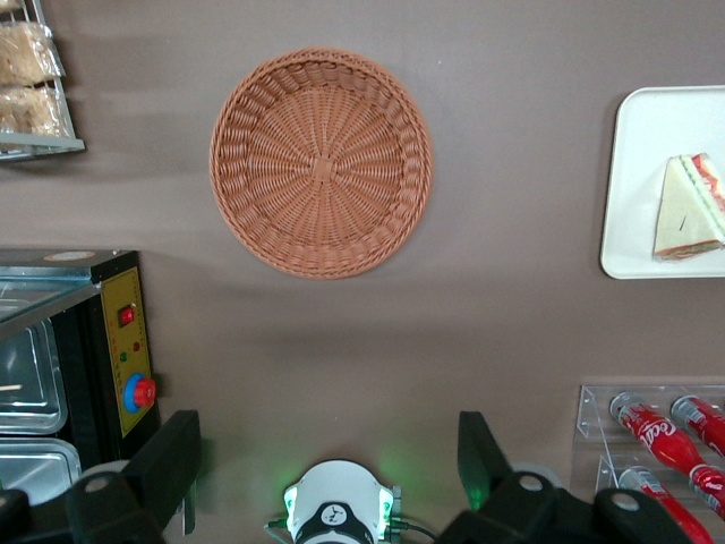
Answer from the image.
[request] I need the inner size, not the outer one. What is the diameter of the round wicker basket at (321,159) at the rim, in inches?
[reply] 11 in
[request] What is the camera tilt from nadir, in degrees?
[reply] 14 degrees
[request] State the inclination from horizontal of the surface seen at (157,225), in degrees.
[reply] 0 degrees
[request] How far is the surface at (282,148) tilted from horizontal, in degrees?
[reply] 2 degrees
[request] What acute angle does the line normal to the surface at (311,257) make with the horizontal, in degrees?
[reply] 40 degrees
